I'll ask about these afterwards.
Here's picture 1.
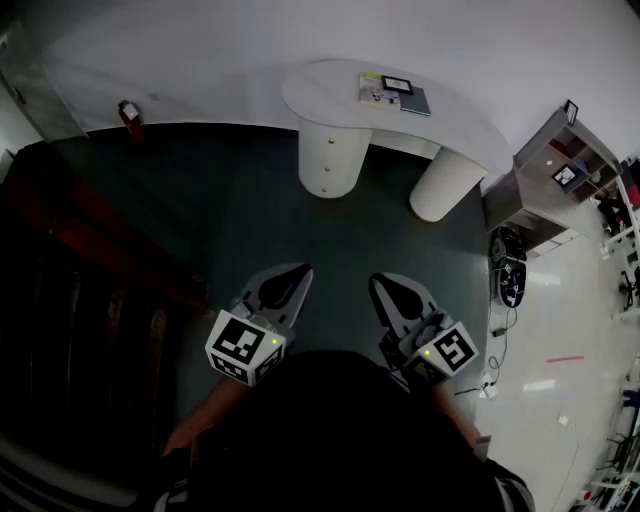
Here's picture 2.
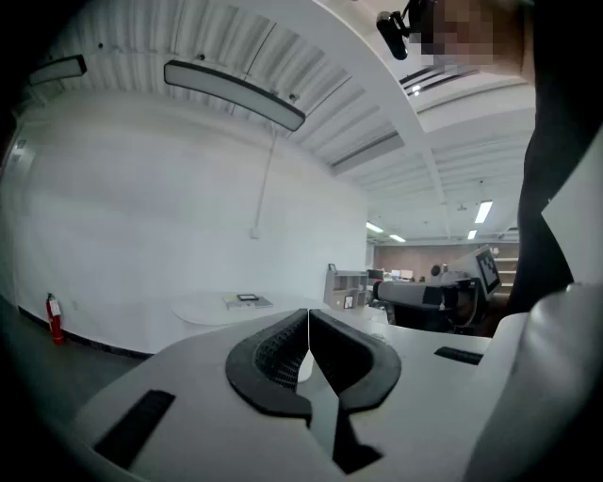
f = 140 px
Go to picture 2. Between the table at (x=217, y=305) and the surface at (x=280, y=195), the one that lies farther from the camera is the surface at (x=280, y=195).
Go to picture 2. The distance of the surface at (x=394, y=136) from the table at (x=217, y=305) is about 225.4 cm.
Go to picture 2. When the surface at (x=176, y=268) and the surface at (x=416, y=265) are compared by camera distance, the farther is the surface at (x=416, y=265).
